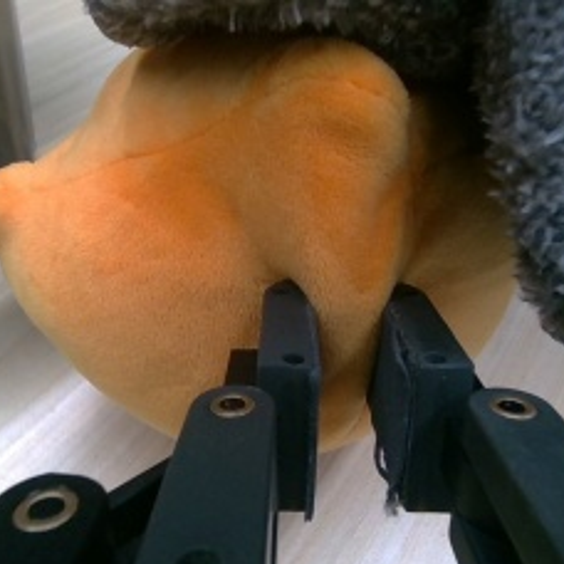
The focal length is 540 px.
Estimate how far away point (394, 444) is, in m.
0.084
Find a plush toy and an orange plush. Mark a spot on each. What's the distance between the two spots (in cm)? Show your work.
Plush toy: pixel (310, 132), depth ≈ 9.7 cm
Orange plush: pixel (260, 166), depth ≈ 11.0 cm
Offset across the image ≈ 1.0 cm
Depth offset = 11.0 - 9.7 = 1.3 cm
Total distance = sqrt(offset across the image^2 + depth offset^2) = sqrt(1.0^2 + 1.3^2) = 1.6 cm
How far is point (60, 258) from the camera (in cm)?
11.7
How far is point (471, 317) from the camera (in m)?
0.133
